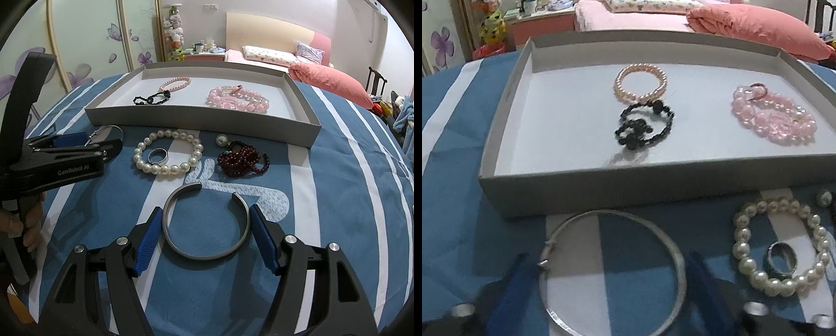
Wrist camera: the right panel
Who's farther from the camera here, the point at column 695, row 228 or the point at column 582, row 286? point at column 695, row 228
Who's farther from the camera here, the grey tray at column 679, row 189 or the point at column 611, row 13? point at column 611, row 13
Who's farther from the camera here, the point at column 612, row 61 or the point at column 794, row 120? point at column 612, row 61
